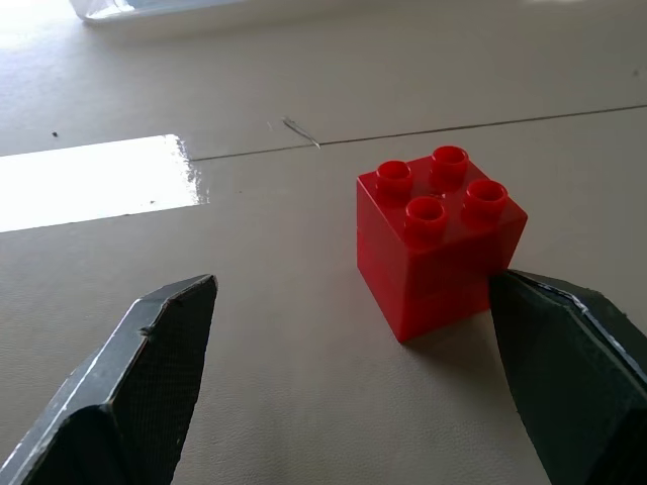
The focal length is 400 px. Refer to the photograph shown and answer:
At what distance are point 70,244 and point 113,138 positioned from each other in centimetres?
7.4

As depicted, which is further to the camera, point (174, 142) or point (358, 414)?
point (174, 142)

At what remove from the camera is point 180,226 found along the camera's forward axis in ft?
0.504

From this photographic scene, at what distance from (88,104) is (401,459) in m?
0.248

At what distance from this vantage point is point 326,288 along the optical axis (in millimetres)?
126

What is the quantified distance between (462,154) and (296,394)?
0.075 meters

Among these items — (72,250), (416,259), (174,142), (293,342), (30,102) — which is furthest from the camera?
(30,102)

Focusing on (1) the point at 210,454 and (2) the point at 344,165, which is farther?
(2) the point at 344,165

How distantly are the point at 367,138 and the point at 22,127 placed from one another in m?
0.193

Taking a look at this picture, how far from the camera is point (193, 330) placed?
0.083 m

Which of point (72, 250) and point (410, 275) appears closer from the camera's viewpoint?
point (410, 275)

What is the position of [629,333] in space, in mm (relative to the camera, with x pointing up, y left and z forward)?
(-14, -50, 63)

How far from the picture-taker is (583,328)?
65 mm

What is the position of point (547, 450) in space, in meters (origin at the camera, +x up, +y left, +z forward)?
(-0.038, -0.043, 0.073)

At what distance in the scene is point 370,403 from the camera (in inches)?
4.00

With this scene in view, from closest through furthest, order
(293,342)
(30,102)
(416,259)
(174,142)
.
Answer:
(416,259)
(293,342)
(174,142)
(30,102)

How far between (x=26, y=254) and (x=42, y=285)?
0.073 feet

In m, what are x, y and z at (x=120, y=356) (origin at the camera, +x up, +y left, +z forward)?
(-0.018, 0.031, 0.062)

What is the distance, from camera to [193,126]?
205mm

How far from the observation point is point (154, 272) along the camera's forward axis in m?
0.138

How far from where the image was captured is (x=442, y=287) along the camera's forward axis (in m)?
0.096

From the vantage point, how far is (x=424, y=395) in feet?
0.334
